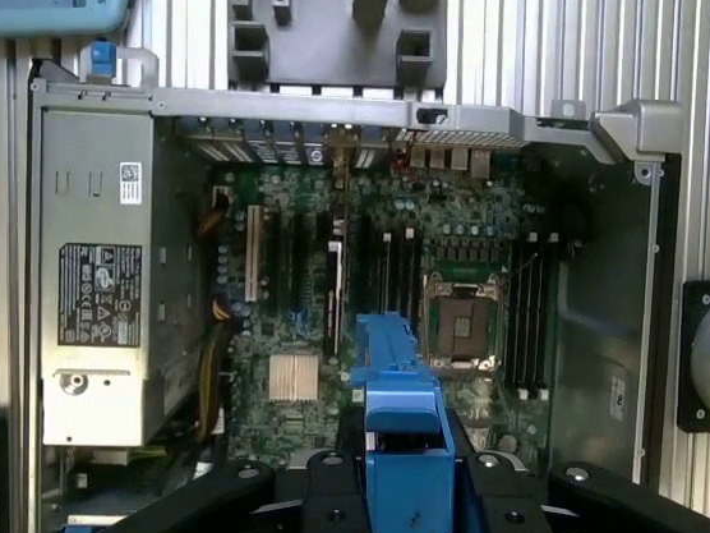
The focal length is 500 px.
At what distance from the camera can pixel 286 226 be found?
464 mm

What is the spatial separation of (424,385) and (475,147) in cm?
33.2

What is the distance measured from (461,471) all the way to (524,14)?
492 millimetres

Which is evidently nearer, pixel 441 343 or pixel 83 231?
pixel 83 231

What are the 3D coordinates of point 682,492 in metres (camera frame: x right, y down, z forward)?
(0.347, 0.240, 0.521)

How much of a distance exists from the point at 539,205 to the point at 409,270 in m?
0.141

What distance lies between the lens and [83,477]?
0.346 meters

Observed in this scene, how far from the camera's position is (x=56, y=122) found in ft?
1.000

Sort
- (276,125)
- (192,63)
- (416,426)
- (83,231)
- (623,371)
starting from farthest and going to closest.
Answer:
(192,63) → (623,371) → (276,125) → (83,231) → (416,426)

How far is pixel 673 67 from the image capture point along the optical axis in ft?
1.626

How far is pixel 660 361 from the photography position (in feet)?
1.092

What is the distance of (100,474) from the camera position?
1.237 ft

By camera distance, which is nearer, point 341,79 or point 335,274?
point 335,274

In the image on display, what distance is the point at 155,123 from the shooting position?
0.313m

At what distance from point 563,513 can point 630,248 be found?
310 millimetres

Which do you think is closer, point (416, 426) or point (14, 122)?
point (416, 426)

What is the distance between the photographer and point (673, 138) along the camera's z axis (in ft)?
1.071

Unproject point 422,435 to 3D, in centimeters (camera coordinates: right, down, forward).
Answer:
(1.6, 4.1, 12.0)

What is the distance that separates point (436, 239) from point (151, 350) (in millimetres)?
268

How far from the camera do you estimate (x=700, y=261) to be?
512 mm

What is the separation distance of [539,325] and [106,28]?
474 millimetres

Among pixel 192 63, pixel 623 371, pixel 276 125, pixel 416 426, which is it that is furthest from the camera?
pixel 192 63

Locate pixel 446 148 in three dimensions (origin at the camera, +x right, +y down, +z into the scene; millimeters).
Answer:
(81, -104, 445)
